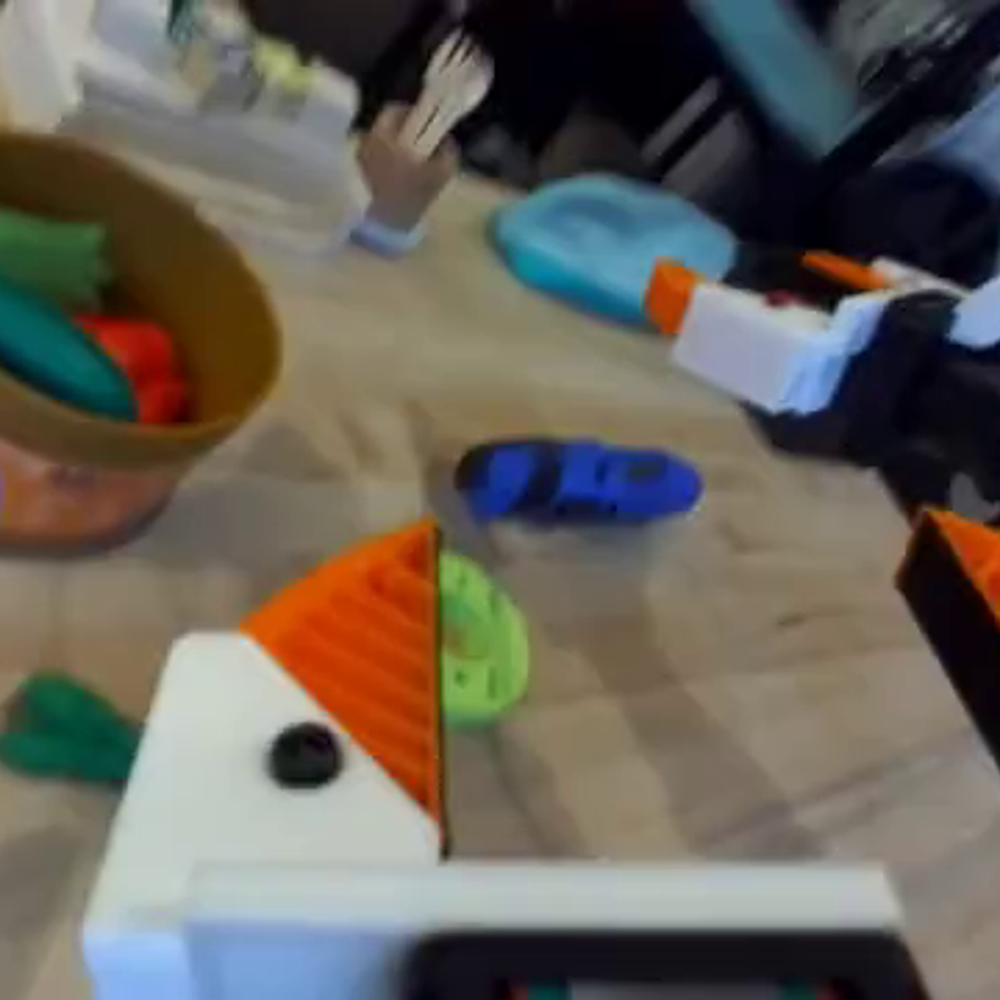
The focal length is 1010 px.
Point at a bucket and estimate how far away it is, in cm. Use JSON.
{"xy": [4, 468], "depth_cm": 32.2}
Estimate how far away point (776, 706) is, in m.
0.654
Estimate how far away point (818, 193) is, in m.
1.682
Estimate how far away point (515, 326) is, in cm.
72.3
